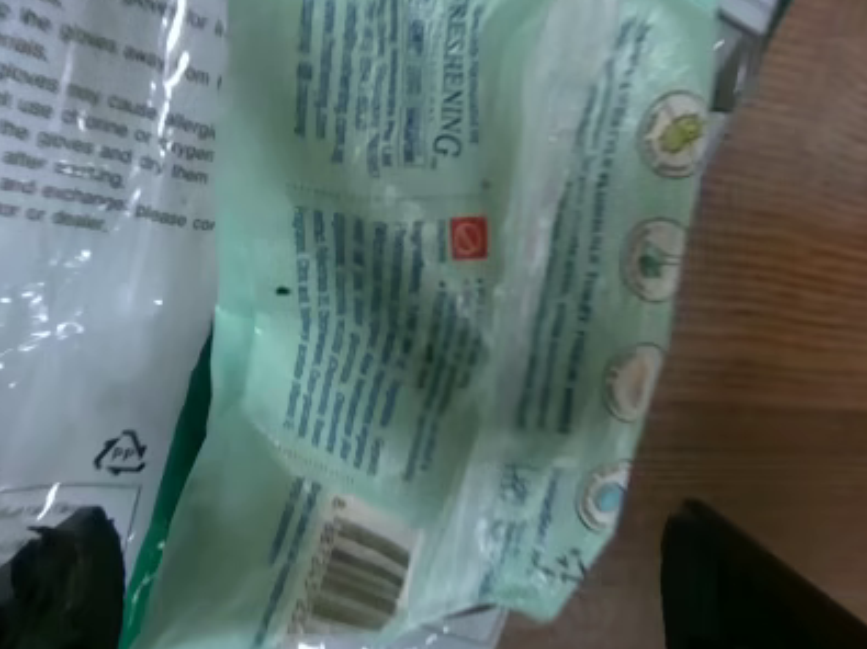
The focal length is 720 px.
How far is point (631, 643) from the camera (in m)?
0.191
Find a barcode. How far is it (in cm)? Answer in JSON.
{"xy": [361, 564], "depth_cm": 10.4}
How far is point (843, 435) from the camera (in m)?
0.187
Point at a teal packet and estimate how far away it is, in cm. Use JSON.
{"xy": [475, 69], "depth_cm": 8.7}
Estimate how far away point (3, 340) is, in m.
0.109
